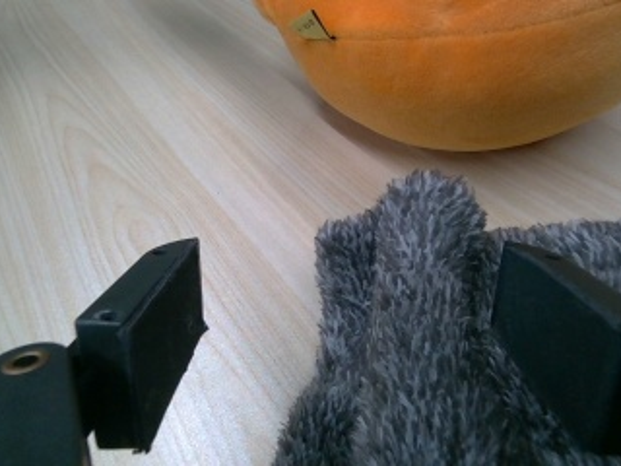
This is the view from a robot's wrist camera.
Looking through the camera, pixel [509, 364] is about 4.0 inches away.
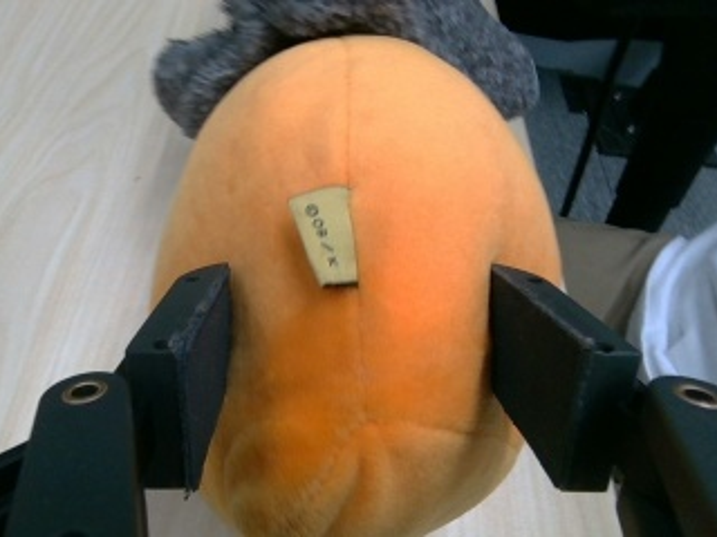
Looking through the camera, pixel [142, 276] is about 8.0 inches away.
